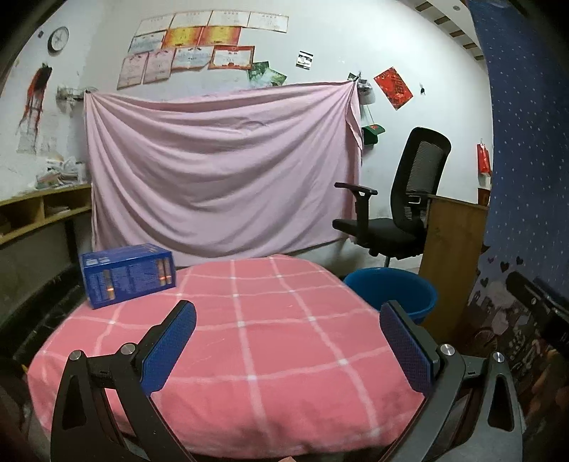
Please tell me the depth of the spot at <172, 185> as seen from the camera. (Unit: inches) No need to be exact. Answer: 42 in
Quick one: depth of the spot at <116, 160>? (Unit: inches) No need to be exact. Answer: 36 in
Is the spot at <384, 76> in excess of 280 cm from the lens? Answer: no
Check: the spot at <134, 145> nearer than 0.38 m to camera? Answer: no
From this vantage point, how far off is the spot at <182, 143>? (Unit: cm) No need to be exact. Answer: 103 cm
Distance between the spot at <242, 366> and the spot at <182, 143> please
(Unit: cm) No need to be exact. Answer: 119 cm
